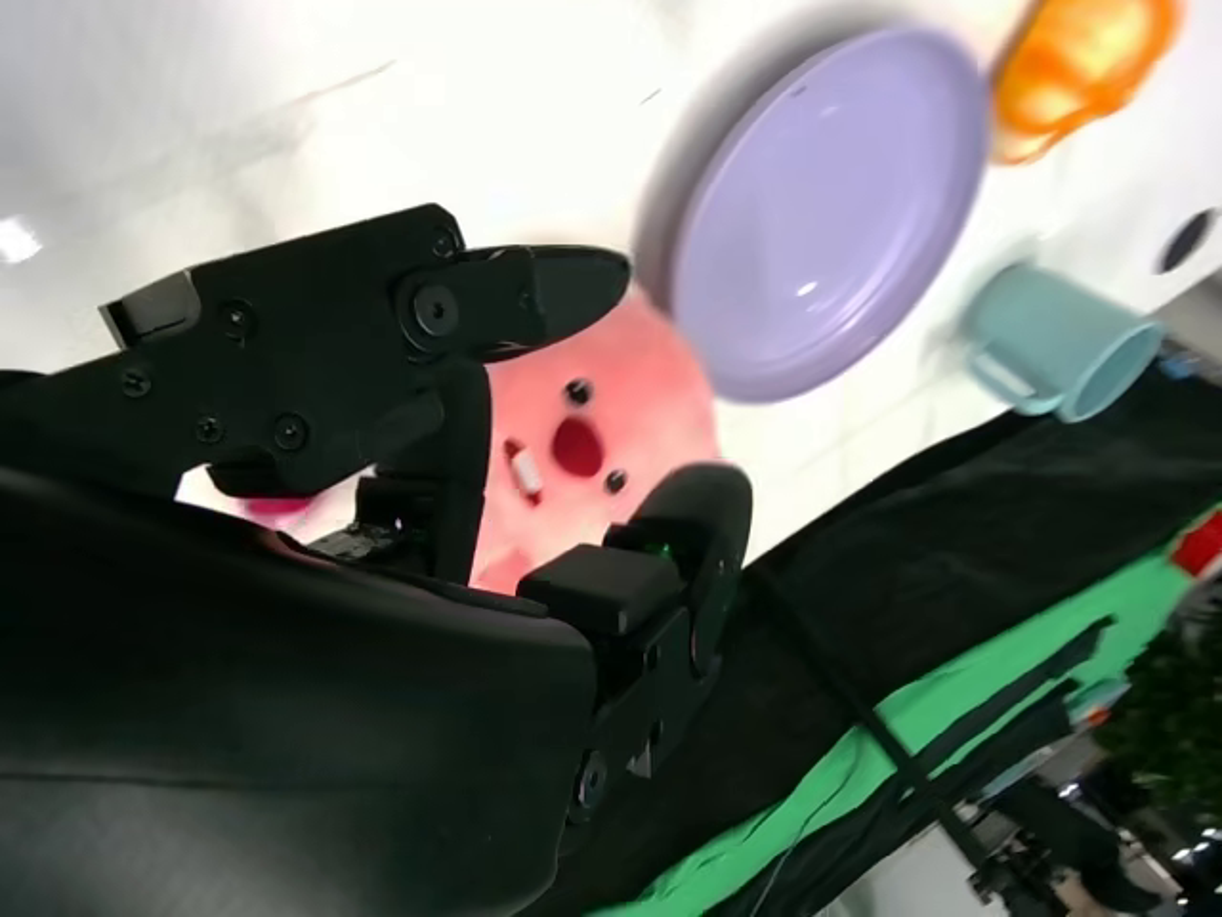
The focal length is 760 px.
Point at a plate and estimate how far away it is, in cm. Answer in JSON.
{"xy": [820, 211], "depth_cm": 38.7}
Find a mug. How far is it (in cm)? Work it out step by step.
Position in the image: (1060, 346)
Edges: (964, 305), (1126, 387)
Span in pixels = √((1126 - 964)² + (387 - 305)²) = 182 px
Actual span ≈ 11.8 cm
Distance = focal length · actual span / span in pixels = 760 · 11.8 / 182 = 49.3 cm
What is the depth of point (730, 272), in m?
0.385
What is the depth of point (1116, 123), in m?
0.475
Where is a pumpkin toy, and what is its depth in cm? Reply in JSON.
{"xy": [1077, 60], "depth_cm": 36.2}
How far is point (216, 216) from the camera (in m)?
0.252
